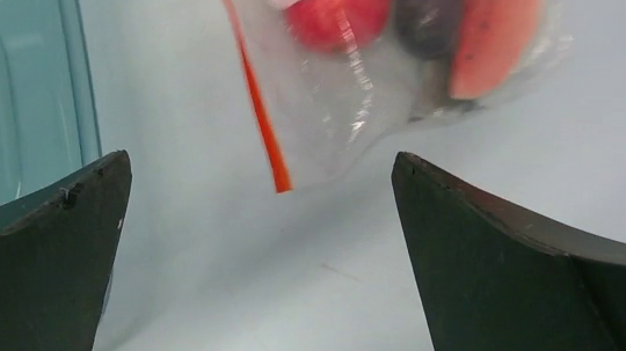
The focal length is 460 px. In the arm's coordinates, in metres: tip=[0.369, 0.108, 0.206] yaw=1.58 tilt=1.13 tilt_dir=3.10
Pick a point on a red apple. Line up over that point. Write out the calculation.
Red apple: at (343, 15)
Going straight down, the gripper lands at: (237, 194)
Offset right in the picture ≈ 0.067 m
Offset up in the picture ≈ 0.113 m
Picture right, in the arm's axes = (cos(yaw), sin(yaw)) = (cos(1.58), sin(1.58)) = (-0.009, 1.000)
Picture up, in the arm's axes = (-sin(yaw), cos(yaw)) = (-1.000, -0.009)
Move = offset right · picture right + offset up · picture up = 0.067 · (-0.009, 1.000) + 0.113 · (-1.000, -0.009) = (-0.114, 0.066) m
Target = tip + move = (0.369, 0.108) + (-0.114, 0.066) = (0.255, 0.174) m
Distance to move = √((-0.114)² + 0.066²) = 0.132 m
Lined up to begin with (within 0.02 m)? 0.132 ≥ 0.02, so no
